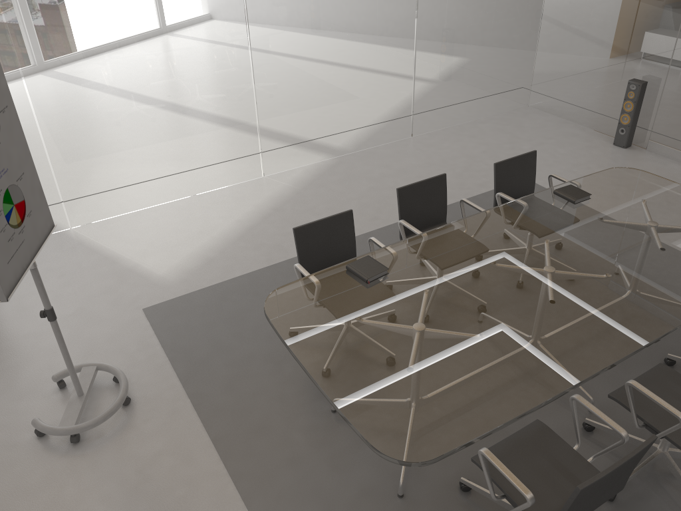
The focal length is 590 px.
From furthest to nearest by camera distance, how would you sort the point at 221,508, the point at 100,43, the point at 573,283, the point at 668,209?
the point at 100,43
the point at 668,209
the point at 573,283
the point at 221,508

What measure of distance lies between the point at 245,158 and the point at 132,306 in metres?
2.11

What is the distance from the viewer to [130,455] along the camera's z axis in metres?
3.16

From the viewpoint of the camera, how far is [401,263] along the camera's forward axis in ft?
11.0

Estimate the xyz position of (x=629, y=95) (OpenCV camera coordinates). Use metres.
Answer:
(3.00, -1.66, 6.13)

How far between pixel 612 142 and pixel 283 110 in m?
3.65

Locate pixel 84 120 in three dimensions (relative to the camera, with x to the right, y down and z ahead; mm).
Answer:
(-2117, -1112, 4871)

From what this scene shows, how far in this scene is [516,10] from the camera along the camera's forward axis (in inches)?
266

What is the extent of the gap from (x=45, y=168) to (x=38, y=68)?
31.5 inches

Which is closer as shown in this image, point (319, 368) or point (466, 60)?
point (319, 368)

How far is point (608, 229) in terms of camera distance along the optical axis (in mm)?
3584

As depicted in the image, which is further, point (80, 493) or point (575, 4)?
point (575, 4)

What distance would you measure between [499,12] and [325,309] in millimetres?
5072

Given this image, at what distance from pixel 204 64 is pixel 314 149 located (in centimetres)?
147

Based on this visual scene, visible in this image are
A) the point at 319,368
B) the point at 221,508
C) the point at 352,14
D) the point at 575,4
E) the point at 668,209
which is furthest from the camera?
the point at 575,4

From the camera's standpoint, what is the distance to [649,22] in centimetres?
591

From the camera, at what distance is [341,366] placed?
105 inches

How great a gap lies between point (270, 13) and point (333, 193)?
171 centimetres

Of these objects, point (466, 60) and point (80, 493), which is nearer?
point (80, 493)

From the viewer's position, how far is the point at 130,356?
3.81m

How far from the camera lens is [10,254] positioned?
8.79 feet

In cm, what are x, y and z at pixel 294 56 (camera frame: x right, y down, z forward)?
(-44, -188, 559)

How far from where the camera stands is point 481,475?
299 centimetres
